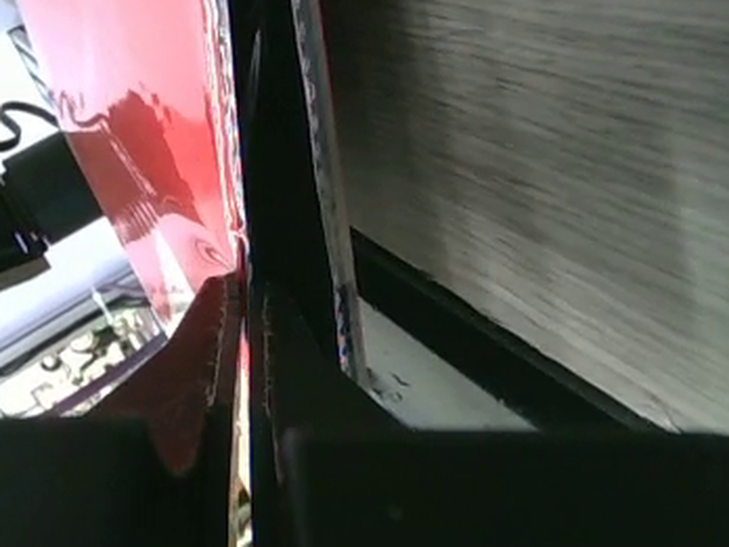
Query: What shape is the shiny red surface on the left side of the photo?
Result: It is a long, flat strip that runs at a slant.
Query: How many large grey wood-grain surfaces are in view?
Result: There is one large grey wood-grain surface.
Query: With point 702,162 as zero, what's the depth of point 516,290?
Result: 0.059 m
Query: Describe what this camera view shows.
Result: The view is tilted, with dark gripper parts across the bottom and a shiny red panel and a clear-edged sheet rising from the middle. A grey wood-grain surface with a black edge fills the right side. On the left there is a bright area with dark equipment and what looks like a circuit board.
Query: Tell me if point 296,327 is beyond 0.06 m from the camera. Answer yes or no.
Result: Yes
